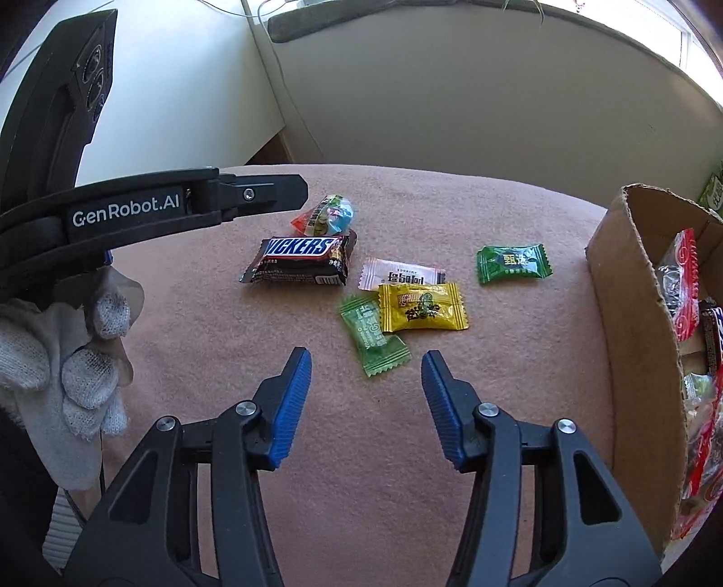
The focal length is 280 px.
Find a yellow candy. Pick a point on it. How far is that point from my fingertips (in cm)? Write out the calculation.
Where the fingertips would meet: at (365, 361), depth ≈ 12.9 cm
Yellow candy: at (407, 304), depth ≈ 14.3 cm
Forward = object depth - fingertip depth = 14.3 - 12.9 = 1.4 cm
Right of the fingertips ≈ 2.2 cm
Down from the fingertips ≈ -2.6 cm
Distance = √(forward² + right² + down²) = √(1.4² + 2.2² + (-2.6)²) = 3.7 cm
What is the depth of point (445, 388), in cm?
8.7
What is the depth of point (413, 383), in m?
0.130
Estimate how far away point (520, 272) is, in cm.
14.4
